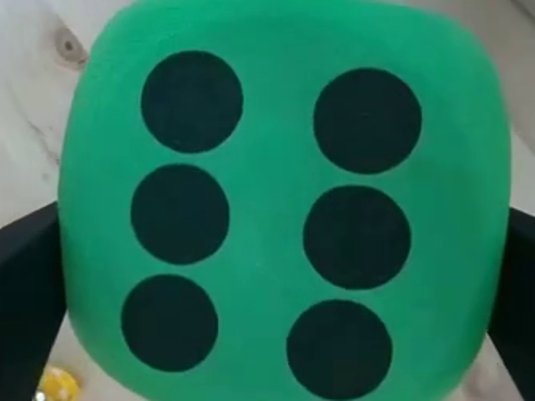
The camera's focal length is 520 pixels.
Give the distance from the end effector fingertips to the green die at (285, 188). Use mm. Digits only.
27
